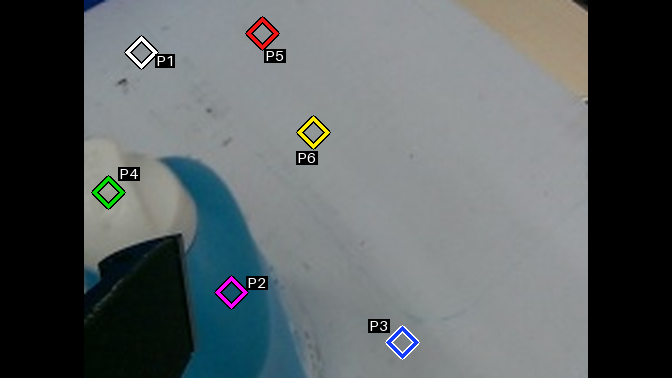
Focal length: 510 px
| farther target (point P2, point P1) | Point P1. |
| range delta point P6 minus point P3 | 73 millimetres. |
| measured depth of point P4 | 126 millimetres. |
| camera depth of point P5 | 415 millimetres. |
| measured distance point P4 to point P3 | 214 millimetres. |
